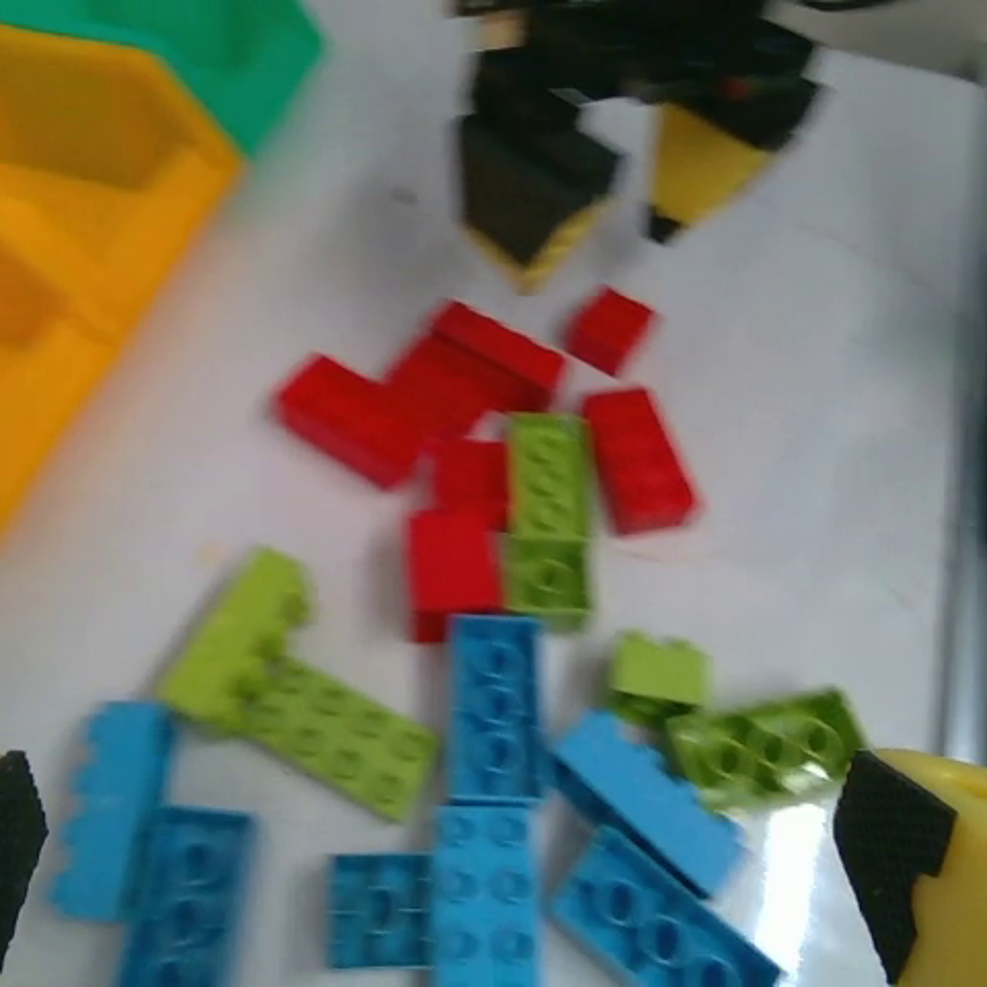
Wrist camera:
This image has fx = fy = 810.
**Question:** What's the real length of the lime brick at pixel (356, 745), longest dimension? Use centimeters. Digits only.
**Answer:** 6.5

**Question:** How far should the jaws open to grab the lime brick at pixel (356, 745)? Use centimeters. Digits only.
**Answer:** 3.2

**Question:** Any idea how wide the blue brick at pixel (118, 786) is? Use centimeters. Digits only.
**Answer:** 2.2

